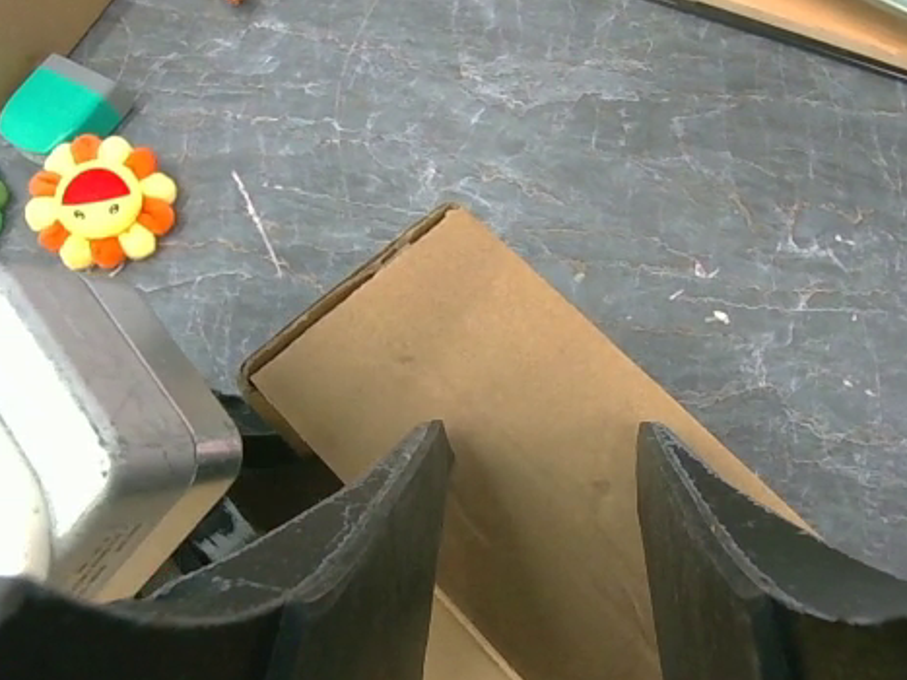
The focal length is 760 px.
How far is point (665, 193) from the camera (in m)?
0.381
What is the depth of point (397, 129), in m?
0.394
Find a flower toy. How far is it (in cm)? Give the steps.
Position in the image: (101, 203)
Opposite edges: (32, 199), (172, 207)
Span in the image = √((172 - 32)² + (207 - 199)²) = 140 px
Actual span ≈ 6.4 cm
Depth = focal length · actual span / span in the image = 760 · 6.4 / 140 = 34.7 cm
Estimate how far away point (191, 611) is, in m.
0.066
